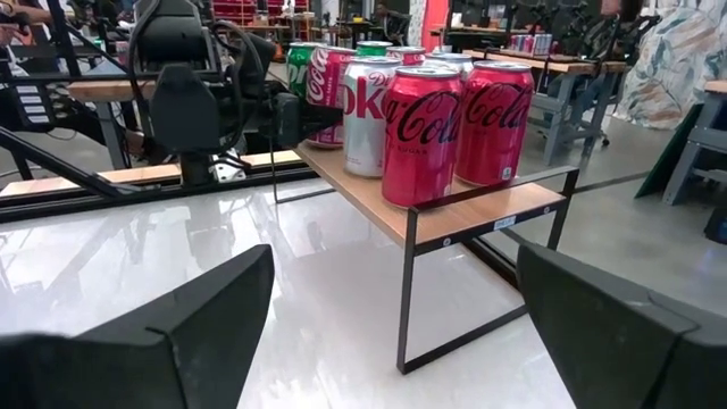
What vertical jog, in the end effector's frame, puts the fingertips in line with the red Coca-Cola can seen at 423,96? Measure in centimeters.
The up/down offset of the red Coca-Cola can seen at 423,96 from the tool axis, in the end effector's frame, is 3.5cm up.
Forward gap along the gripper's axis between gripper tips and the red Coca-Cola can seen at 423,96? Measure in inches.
Measured along the approach axis, the fingertips are short of the red Coca-Cola can seen at 423,96 by 8.1in.
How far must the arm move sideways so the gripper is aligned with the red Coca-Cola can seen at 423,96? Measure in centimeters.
With respect to the gripper tips, the lateral displacement of the red Coca-Cola can seen at 423,96 is 3.7cm right.
